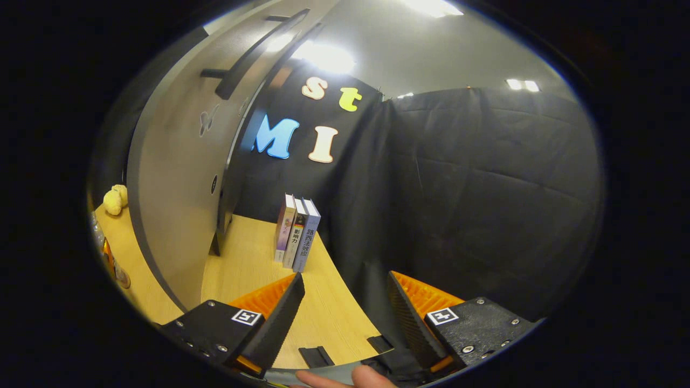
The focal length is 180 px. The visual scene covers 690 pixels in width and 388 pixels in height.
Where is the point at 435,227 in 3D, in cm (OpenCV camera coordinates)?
(40.9, 15.4, 70.5)

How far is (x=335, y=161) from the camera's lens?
1.226m

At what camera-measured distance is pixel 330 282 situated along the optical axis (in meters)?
0.565

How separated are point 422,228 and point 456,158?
1.378 ft

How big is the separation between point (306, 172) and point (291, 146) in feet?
0.708

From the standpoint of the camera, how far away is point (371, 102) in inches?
54.18

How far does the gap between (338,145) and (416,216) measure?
0.804 meters

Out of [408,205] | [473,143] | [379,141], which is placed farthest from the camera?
[379,141]

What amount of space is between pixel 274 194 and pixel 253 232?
0.397 metres

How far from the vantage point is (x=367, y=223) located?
1.054 metres

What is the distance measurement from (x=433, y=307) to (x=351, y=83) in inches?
68.35

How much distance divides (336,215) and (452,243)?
78.6cm

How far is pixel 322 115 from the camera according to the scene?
3.731ft

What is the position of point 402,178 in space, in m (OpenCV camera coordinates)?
(0.326, -0.130, 0.954)

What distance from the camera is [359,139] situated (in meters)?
1.293

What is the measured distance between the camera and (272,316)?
0.072m

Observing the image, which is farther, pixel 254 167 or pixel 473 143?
pixel 254 167

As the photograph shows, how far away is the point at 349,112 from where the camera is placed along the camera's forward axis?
1.260 m

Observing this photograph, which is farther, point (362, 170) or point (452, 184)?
point (362, 170)

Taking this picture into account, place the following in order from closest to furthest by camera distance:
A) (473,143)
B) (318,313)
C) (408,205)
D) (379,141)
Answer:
(318,313)
(473,143)
(408,205)
(379,141)

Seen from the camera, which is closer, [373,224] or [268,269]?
[268,269]

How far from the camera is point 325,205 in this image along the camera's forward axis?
3.998 feet

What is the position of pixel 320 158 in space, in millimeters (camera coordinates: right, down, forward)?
(-177, -314, 1162)
